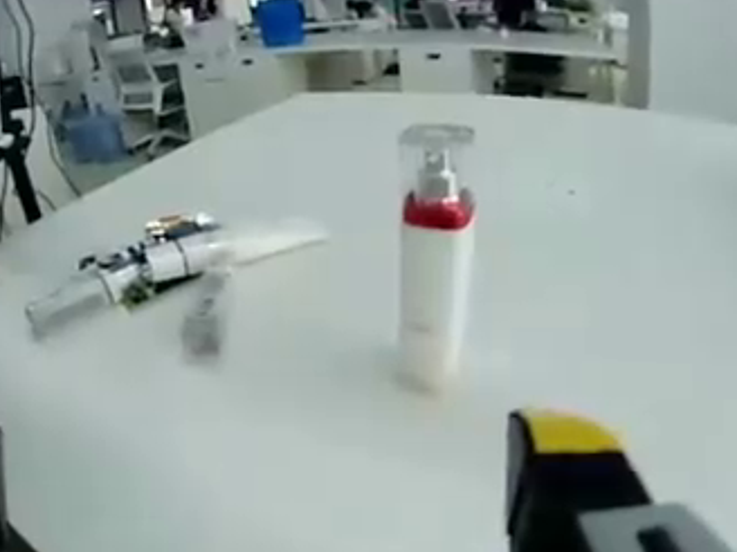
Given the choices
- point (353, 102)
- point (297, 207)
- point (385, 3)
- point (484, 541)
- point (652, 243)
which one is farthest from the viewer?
point (385, 3)

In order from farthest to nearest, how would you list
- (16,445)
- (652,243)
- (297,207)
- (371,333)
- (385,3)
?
(385,3) > (297,207) > (652,243) > (371,333) > (16,445)

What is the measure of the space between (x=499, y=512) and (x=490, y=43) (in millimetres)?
2492

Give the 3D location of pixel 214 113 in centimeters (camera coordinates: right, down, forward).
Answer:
(-99.2, -107.4, 284.5)

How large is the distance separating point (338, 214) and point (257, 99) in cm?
247.3

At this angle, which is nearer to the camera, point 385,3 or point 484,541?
point 484,541

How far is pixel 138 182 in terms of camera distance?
0.693 m

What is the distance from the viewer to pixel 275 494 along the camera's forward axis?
0.242m

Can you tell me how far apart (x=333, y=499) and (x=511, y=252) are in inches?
11.88

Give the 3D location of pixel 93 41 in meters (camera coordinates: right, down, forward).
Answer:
(-2.247, -1.975, 3.097)

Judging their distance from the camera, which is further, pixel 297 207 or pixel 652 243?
pixel 297 207

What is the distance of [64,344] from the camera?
345 mm

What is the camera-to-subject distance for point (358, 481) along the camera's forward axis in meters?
0.251

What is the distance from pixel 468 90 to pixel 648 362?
87.03 inches

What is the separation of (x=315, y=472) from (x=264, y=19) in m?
3.032

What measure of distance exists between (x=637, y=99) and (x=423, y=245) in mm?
2754

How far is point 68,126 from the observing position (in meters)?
3.055

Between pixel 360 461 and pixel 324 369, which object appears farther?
pixel 324 369

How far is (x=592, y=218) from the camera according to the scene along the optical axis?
502 millimetres

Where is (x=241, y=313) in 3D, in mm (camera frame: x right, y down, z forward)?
(-107, 33, 390)

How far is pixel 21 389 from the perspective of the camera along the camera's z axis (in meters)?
0.293

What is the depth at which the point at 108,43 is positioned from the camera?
3.031 m

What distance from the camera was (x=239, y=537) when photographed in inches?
8.53
